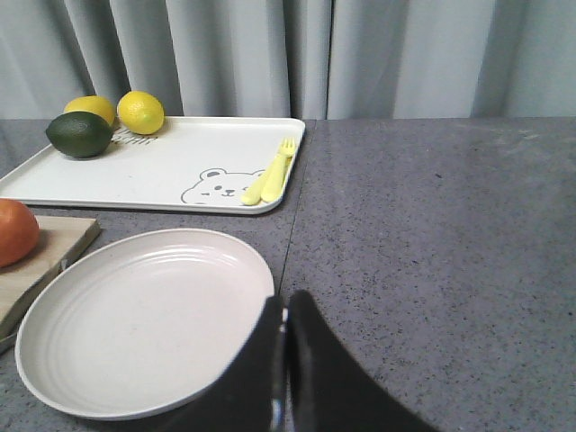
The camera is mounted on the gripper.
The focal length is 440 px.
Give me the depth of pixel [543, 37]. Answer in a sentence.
In this image, the depth of pixel [543, 37] is roughly 25.3 inches.
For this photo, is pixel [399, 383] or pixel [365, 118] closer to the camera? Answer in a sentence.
Of pixel [399, 383] and pixel [365, 118], the one in front from the camera's view is pixel [399, 383].
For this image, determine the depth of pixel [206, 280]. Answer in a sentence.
Pixel [206, 280] has a depth from the camera of 16.1 inches.
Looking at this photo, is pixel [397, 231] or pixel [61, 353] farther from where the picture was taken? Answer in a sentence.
In terms of distance to the camera, between pixel [397, 231] and pixel [61, 353] the larger belongs to pixel [397, 231].
